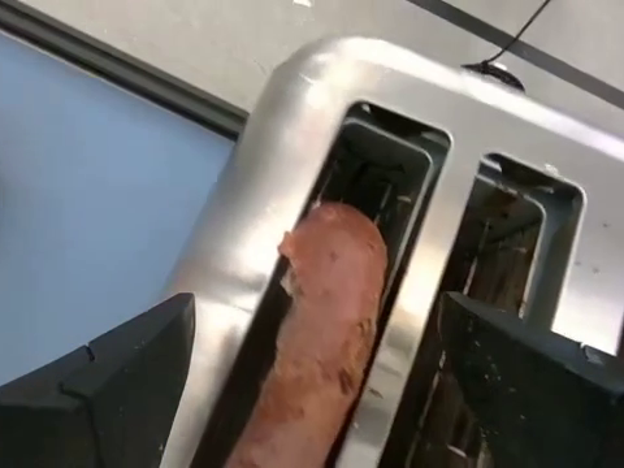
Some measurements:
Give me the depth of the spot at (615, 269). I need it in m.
Roughly 0.137 metres.
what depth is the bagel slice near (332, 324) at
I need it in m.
Looks like 0.104 metres.
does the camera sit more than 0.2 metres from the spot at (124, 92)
yes
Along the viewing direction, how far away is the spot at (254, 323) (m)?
Around 0.118 metres.
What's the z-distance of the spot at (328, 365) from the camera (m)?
0.100 metres.
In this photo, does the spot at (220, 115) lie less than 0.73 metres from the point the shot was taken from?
yes
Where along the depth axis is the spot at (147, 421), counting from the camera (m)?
That's 0.075 metres.
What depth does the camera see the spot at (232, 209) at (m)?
It's roughly 0.131 metres from the lens.
